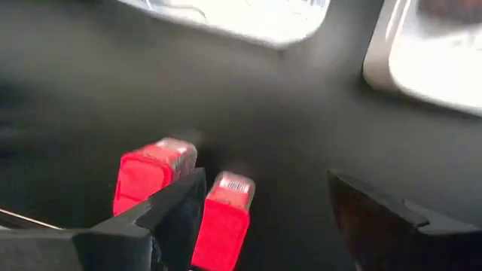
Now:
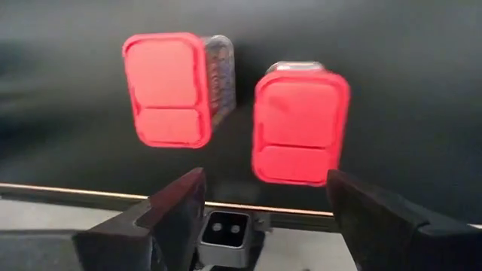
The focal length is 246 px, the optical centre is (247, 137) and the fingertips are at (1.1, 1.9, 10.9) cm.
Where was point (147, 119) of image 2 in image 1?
[122, 204]
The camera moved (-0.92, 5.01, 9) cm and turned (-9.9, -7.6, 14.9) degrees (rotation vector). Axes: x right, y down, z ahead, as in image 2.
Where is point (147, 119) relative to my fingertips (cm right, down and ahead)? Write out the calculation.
Match in image 1: (122, 204)
Lens distortion: small
With the camera's turn undone = (122, 204) rotated by (9.9, 7.6, -14.9) degrees = (178, 181)
Disparity in y = 181 - 119 = 62 px
Pixels from centre = 181 - 137 = 44 px
Depth = (focal length × move down - pixels from centre × move ahead) / disparity = (246 × 5.01 - 44 × 9) / 62 = (1232.46 - 396) / 62 = 836.46 / 62 = 13.5 cm
Right of the camera = (x - centre x) × depth / focal length = (147 - 247) × 13.5 / 246 = -5.5 cm
Down from the camera = (y - centre y) × depth / focal length = (119 - 137) × 13.5 / 246 = -1.0 cm
Offset = (right, down, depth) - fingertips = (-5.5, -1.0, 13.5) - (1.1, 1.9, 10.9) = (-6.6, -2.9, 2.6) cm
Would the fingertips close on that exact spot? no
